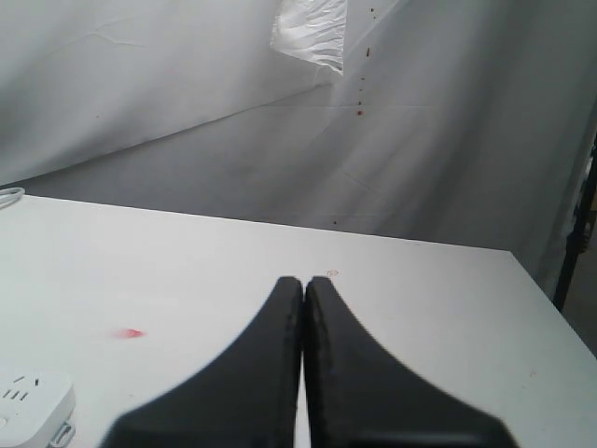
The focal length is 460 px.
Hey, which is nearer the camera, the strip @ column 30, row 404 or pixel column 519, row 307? It looks like the strip @ column 30, row 404 is nearer.
